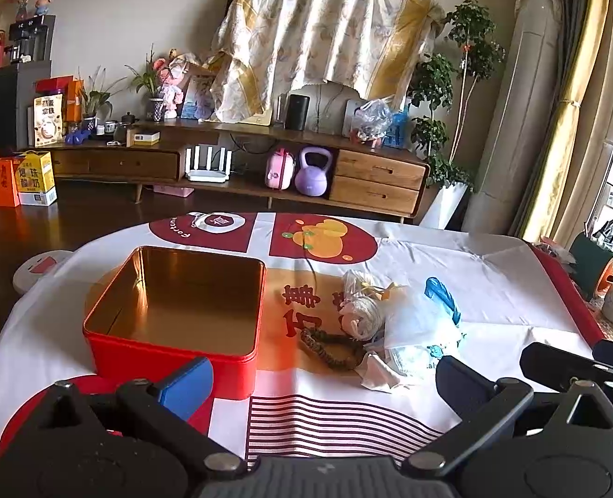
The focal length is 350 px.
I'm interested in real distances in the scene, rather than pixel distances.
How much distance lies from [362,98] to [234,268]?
167.5 cm

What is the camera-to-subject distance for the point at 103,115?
1888 millimetres

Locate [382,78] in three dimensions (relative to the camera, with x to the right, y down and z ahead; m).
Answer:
(0.421, -0.992, 1.816)

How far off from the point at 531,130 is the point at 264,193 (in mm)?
1573

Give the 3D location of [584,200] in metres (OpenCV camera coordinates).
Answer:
(1.587, -0.320, 1.521)

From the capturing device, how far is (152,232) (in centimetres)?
60.8

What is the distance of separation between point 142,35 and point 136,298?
6.670 ft

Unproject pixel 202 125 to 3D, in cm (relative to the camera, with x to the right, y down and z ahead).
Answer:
(-57.8, -69.1, 179.5)

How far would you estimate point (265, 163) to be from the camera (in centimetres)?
207.9

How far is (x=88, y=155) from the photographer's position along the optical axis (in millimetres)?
1684

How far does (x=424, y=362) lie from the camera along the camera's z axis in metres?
0.35

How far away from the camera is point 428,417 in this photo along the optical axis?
33.0 cm

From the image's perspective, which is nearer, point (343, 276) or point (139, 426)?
point (139, 426)

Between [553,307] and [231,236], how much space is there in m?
0.66

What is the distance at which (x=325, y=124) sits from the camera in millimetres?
2052

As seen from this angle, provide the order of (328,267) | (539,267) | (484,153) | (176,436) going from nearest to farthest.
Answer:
(176,436), (328,267), (539,267), (484,153)

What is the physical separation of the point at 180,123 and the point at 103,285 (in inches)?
61.75

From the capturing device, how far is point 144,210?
1.79 meters

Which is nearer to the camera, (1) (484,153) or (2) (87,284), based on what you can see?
(2) (87,284)

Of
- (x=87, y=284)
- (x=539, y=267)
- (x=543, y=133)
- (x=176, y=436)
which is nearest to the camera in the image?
(x=176, y=436)

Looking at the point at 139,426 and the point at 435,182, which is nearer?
the point at 139,426

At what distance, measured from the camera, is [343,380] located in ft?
1.21

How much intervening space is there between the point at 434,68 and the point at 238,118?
1133 millimetres
